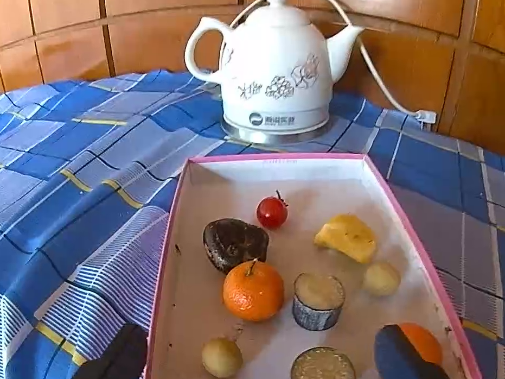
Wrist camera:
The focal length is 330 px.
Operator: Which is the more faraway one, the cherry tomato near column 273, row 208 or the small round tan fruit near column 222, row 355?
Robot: cherry tomato
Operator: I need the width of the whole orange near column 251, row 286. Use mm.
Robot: 38
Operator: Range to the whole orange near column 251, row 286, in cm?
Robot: 19.7
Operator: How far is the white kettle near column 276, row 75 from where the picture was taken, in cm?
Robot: 35.1
